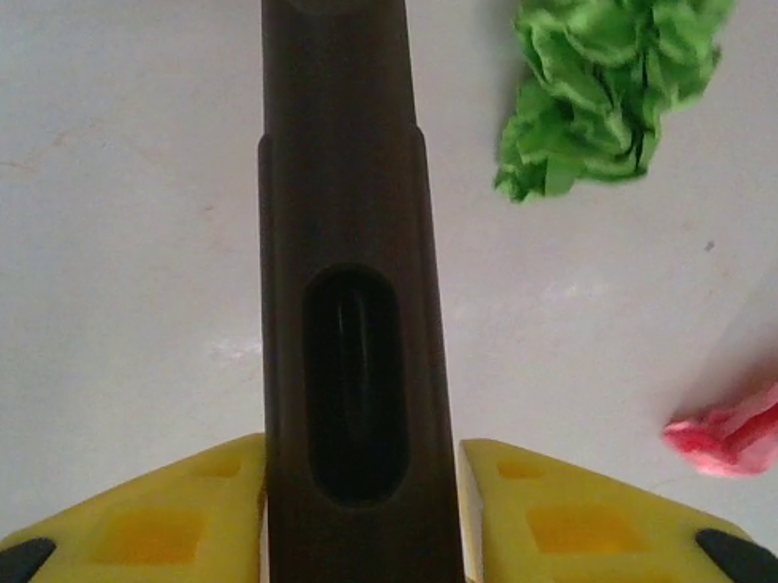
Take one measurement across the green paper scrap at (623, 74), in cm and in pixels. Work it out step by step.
Actual size: about 4.6 cm
Edge pixels: (526, 63), (705, 84)
Size in the image = sqrt((705 - 526)^2 + (84 - 63)^2) = 180 px
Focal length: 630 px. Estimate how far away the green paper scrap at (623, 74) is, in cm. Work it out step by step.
Distance = focal length * actual size / size in the image = 630 * 4.6 / 180 = 16.1 cm
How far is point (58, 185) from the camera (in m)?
0.167
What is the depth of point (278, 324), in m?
0.073
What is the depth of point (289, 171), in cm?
7.6
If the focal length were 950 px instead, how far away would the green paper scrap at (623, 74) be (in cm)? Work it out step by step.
Distance = focal length * actual size / size in the image = 950 * 4.6 / 180 = 24.3 cm
